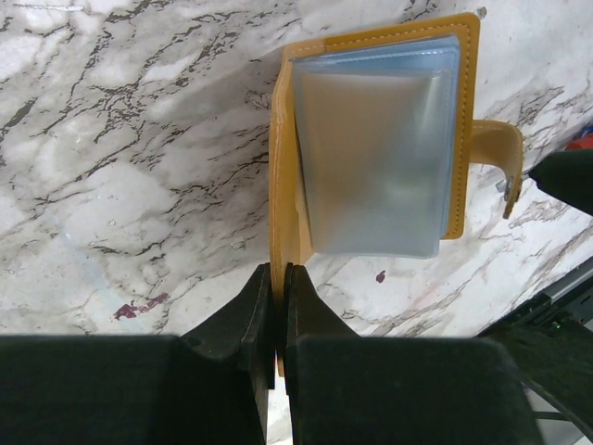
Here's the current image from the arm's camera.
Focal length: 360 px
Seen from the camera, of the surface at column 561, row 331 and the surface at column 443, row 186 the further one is the surface at column 561, row 331.
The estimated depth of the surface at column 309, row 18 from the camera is 146 millimetres.
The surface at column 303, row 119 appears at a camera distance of 145 millimetres.
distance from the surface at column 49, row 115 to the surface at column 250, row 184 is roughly 80 millimetres
